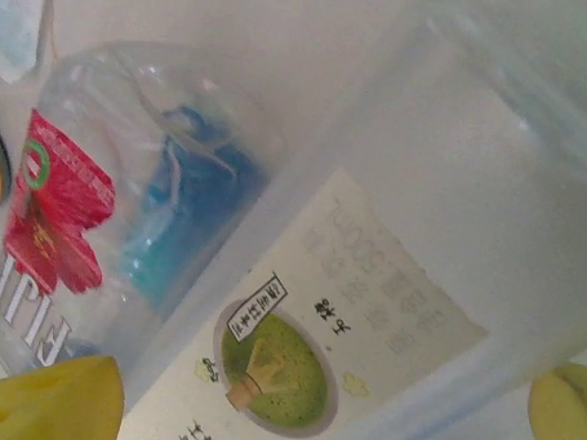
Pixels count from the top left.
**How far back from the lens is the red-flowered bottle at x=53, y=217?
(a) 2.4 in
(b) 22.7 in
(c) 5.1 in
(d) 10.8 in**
c

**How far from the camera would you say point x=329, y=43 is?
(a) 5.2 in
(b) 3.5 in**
a

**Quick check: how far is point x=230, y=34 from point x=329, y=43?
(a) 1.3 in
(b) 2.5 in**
a

